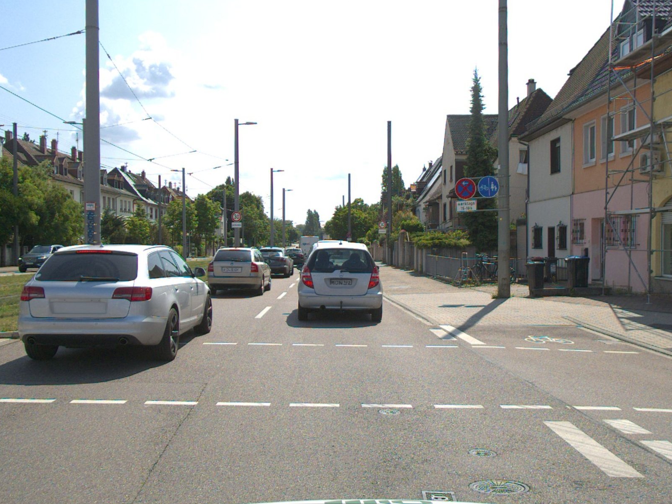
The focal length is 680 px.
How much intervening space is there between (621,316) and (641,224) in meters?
6.84

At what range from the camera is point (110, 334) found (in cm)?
765

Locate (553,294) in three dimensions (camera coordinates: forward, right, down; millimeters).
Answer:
(19501, 6270, 1169)

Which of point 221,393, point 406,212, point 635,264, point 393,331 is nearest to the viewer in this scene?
point 221,393

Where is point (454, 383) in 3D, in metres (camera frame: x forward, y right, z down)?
(7.78, 1.36, 1.44)

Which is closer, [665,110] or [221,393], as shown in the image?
[221,393]

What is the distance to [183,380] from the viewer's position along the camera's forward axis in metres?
7.76

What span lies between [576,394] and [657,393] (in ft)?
3.29

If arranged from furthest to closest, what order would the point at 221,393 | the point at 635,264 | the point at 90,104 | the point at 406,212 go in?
the point at 406,212, the point at 635,264, the point at 90,104, the point at 221,393

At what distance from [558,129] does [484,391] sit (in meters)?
22.4

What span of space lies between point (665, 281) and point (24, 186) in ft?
160

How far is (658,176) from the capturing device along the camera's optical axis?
63.1 feet

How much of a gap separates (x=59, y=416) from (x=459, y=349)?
6.00 meters

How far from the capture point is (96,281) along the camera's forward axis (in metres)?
7.76

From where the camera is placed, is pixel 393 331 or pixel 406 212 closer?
pixel 393 331

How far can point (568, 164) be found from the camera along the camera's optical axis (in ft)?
86.6

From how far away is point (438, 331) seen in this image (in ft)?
40.7

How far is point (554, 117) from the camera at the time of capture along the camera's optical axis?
2660cm

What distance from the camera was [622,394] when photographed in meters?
7.36

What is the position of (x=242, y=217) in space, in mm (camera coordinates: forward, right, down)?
(41069, -5629, -1957)

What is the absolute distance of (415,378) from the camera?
799 centimetres

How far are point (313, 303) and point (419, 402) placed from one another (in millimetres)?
6582

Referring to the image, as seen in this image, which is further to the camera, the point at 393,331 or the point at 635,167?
the point at 635,167
